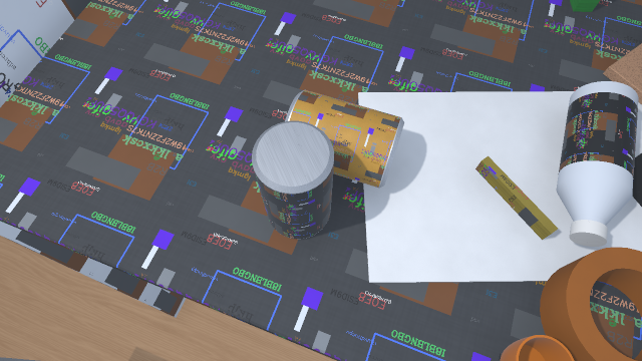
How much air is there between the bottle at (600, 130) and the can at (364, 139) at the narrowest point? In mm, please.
164 mm.
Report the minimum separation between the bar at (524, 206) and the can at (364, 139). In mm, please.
88 mm.
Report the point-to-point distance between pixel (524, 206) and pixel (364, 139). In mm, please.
177 mm.
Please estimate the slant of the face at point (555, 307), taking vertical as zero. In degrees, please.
0 deg.
